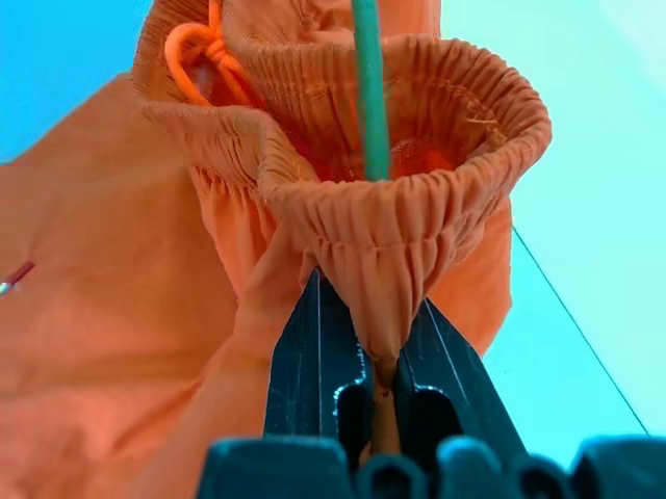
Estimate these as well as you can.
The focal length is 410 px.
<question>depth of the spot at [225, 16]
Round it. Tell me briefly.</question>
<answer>It's 12 cm away.</answer>
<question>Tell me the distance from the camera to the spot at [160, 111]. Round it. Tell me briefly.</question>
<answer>Depth: 10 cm.</answer>
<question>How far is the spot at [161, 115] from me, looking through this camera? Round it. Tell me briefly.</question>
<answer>10 cm, roughly.</answer>
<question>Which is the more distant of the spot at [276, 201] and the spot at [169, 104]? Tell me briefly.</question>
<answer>I'd go with the spot at [169, 104].</answer>
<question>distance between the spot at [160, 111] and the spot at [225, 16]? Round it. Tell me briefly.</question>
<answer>Estimated: 4 cm.</answer>
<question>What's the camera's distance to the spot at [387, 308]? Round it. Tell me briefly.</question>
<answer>About 7 cm from the camera.</answer>
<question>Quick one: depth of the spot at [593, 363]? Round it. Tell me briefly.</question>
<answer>The camera is 33 cm from the spot at [593, 363].</answer>
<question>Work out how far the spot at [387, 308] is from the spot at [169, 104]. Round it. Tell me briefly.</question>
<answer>Roughly 8 cm.</answer>
